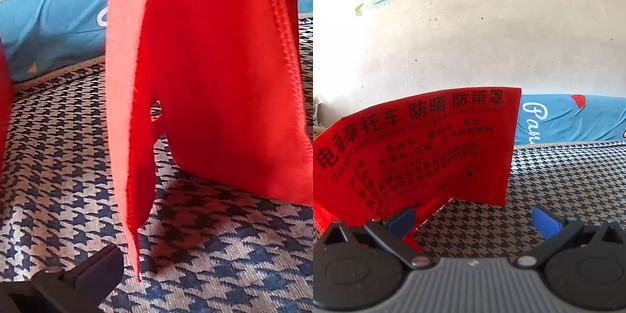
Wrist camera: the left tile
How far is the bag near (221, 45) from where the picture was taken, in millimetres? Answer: 152
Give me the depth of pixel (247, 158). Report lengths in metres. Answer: 0.221
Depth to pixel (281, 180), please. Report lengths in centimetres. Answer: 21.9
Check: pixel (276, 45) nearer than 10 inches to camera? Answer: yes
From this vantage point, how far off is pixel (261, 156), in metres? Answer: 0.208
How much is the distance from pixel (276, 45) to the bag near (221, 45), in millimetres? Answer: 32
